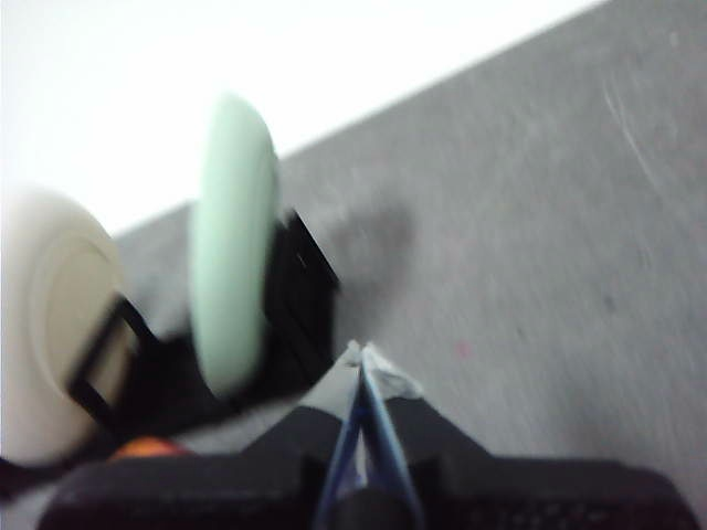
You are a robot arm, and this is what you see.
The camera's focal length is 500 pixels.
**Question:** how much deeper in the frame is the spot at pixel column 378, row 122 than the spot at pixel column 214, row 319
Report lengths in cm. Digits only.
**Answer:** 46.5

**Question:** Please report the distance between the lens and the spot at pixel column 528, row 73. Report lengths in cm. Digits only.
**Answer:** 61.7

**Question:** Please tell me the depth of the spot at pixel column 220, row 321 as seen from the camera. Report lengths in cm. Digits only.
**Answer:** 27.1

**Question:** Is the spot at pixel column 445, row 428 more than 5 centimetres from where the picture was taken? Reply YES or NO.
**Answer:** YES.

**Question:** Depth reading at the spot at pixel column 182, row 142, in cm? Digits only.
**Answer:** 79.8

**Question:** What's the camera depth reading for the spot at pixel column 441, row 142, in cm? Digits only.
**Answer:** 57.8

**Question:** What is the Euclidean distance between the spot at pixel column 214, row 319 and the spot at pixel column 182, row 142, in cm? Digits only.
**Answer:** 61.1

**Question:** How far would I have to move to get from the spot at pixel column 528, row 73 to the spot at pixel column 445, row 428 in a straight line, in cm? Digits only.
**Answer:** 62.1

